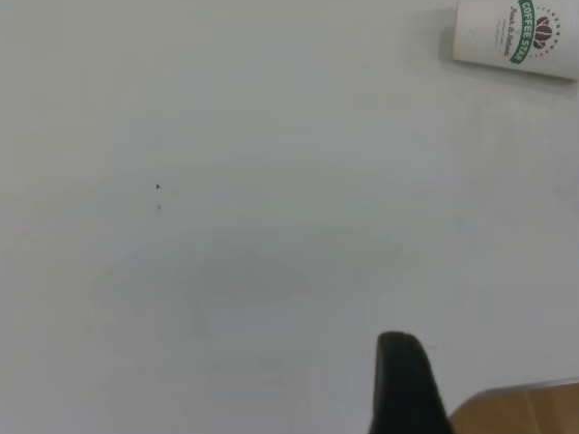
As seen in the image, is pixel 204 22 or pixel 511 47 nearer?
pixel 511 47

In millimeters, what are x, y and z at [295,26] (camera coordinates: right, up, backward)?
(6, 187, -631)

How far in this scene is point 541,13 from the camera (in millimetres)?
525

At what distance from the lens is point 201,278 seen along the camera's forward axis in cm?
51.1

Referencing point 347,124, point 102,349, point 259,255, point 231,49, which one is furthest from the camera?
point 231,49

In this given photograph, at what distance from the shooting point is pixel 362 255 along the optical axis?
51.8cm

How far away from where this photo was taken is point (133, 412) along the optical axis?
0.464m

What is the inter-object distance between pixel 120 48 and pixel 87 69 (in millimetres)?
39

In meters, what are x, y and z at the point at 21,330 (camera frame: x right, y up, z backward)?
(-0.208, -0.089, -0.493)

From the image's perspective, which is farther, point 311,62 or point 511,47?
point 311,62

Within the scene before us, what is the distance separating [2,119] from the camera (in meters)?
0.585

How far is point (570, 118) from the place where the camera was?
576 mm

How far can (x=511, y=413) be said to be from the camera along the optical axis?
128.9 cm

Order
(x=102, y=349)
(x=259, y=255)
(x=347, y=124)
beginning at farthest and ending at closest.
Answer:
(x=347, y=124)
(x=259, y=255)
(x=102, y=349)

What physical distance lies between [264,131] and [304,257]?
5.11 inches

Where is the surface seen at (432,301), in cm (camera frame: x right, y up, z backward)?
(11.2, -6.7, -49.9)

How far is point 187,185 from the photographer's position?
1.806ft

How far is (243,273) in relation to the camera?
51.2 cm

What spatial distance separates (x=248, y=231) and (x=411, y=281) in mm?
140

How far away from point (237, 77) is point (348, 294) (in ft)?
0.785

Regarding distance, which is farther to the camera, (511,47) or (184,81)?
(184,81)

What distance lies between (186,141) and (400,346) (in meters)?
0.478

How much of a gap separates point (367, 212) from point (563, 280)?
0.163m
